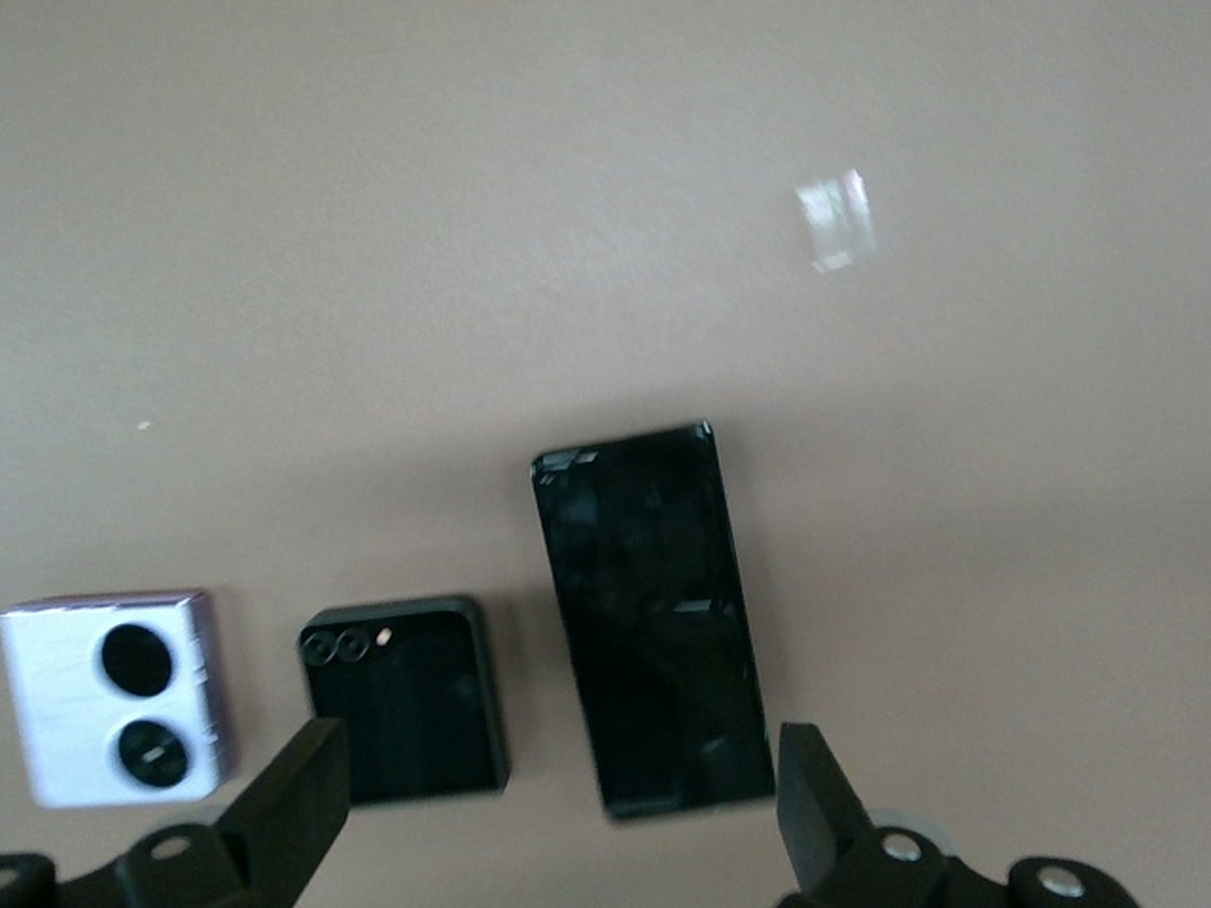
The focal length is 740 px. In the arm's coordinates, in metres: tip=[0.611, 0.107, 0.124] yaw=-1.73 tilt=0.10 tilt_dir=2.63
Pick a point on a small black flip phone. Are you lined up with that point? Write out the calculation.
Small black flip phone: pixel (405, 697)
Spot straight below the gripper: (594, 571)
Offset right in the picture ≈ -0.077 m
Offset up in the picture ≈ -0.052 m
Picture right, in the arm's axes = (cos(yaw), sin(yaw)) = (cos(-1.73), sin(-1.73)) = (-0.159, -0.987)
Picture up, in the arm's axes = (-sin(yaw), cos(yaw)) = (0.987, -0.159)
Move = offset right * picture right + offset up * picture up = -0.077 * (-0.159, -0.987) + (-0.052) * (0.987, -0.159) = (-0.039, 0.084) m
Target = tip + move = (0.611, 0.107) + (-0.039, 0.084) = (0.572, 0.191) m
Distance to move = sqrt((-0.039)^2 + 0.084^2) = 0.093 m
Lined up (within 0.02 m)? 0.093 >= 0.02, so no
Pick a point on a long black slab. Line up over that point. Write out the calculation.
Long black slab: pixel (653, 621)
Spot straight below the gripper: (594, 571)
Offset right in the picture ≈ 0.021 m
Offset up in the picture ≈ -0.019 m
Picture right, in the arm's axes = (cos(yaw), sin(yaw)) = (cos(-1.73), sin(-1.73)) = (-0.159, -0.987)
Picture up, in the arm's axes = (-sin(yaw), cos(yaw)) = (0.987, -0.159)
Move = offset right * picture right + offset up * picture up = 0.021 * (-0.159, -0.987) + (-0.019) * (0.987, -0.159) = (-0.022, -0.018) m
Target = tip + move = (0.611, 0.107) + (-0.022, -0.018) = (0.589, 0.089) m
Distance to move = sqrt((-0.022)^2 + (-0.018)^2) = 0.028 m
Lined up to begin with (within 0.02 m)? 0.028 >= 0.02, so no
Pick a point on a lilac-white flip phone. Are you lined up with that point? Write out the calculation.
Lilac-white flip phone: pixel (116, 693)
Spot straight below the gripper: (594, 571)
Offset right in the picture ≈ -0.194 m
Offset up in the picture ≈ -0.049 m
Picture right, in the arm's axes = (cos(yaw), sin(yaw)) = (cos(-1.73), sin(-1.73)) = (-0.159, -0.987)
Picture up, in the arm's axes = (-sin(yaw), cos(yaw)) = (0.987, -0.159)
Move = offset right * picture right + offset up * picture up = -0.194 * (-0.159, -0.987) + (-0.049) * (0.987, -0.159) = (-0.018, 0.199) m
Target = tip + move = (0.611, 0.107) + (-0.018, 0.199) = (0.593, 0.306) m
Distance to move = sqrt((-0.018)^2 + 0.199^2) = 0.200 m
Lined up (within 0.02 m)? 0.200 >= 0.02, so no
